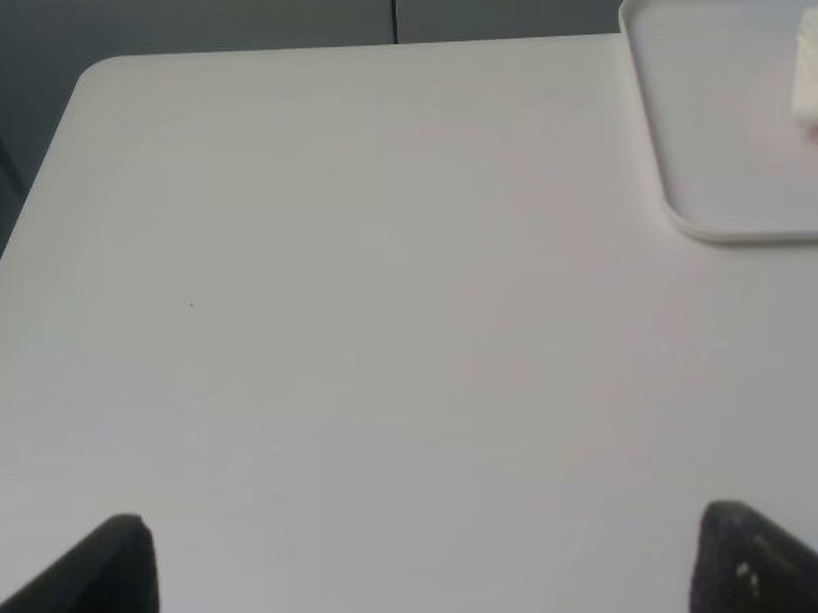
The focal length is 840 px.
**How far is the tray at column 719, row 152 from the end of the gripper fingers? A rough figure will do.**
Approximately 43 cm.

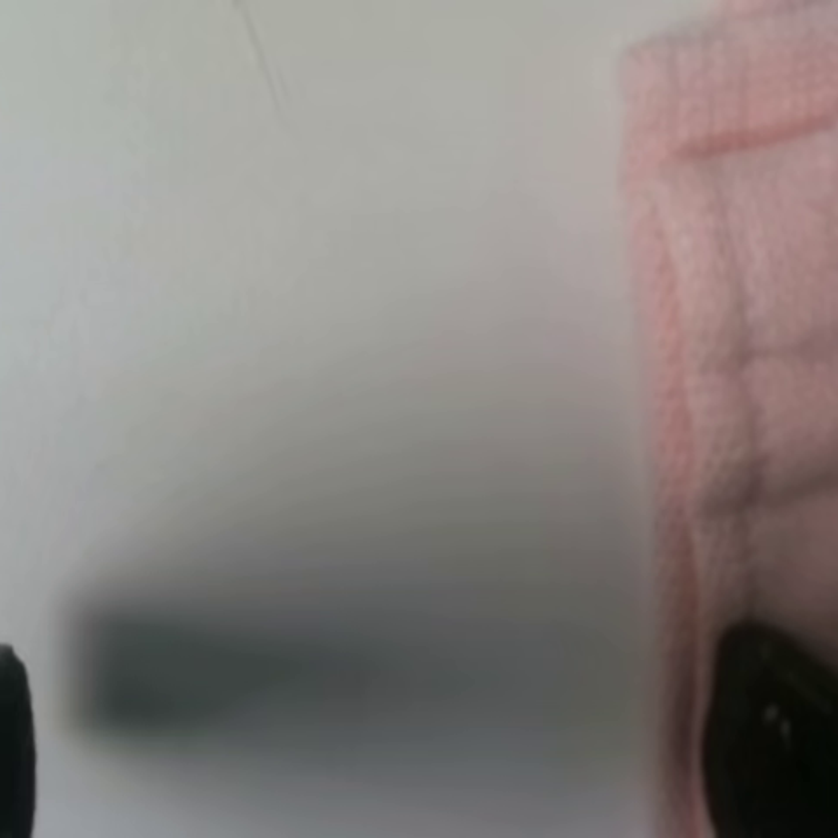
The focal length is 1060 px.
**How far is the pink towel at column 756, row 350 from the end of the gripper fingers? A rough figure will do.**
Approximately 6 cm.

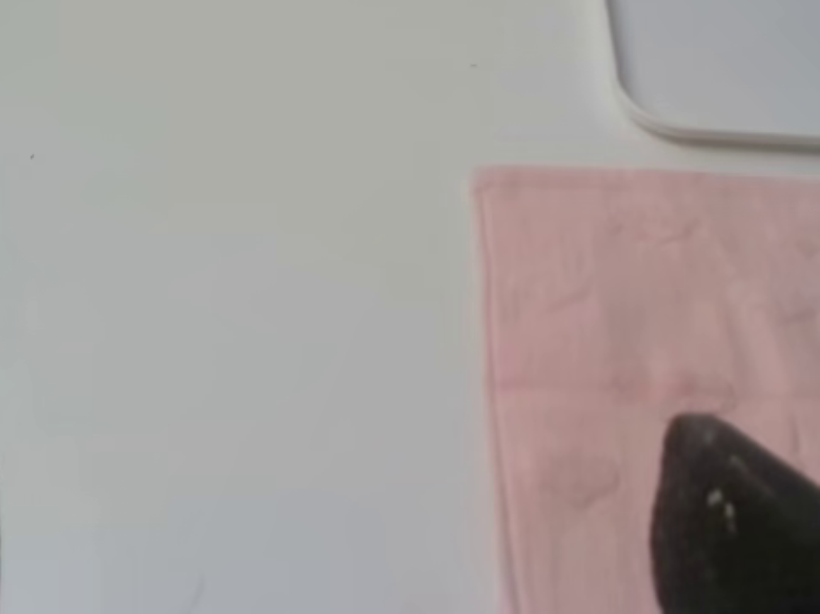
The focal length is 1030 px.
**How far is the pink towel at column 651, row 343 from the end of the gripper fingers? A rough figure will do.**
Approximately 29 cm.

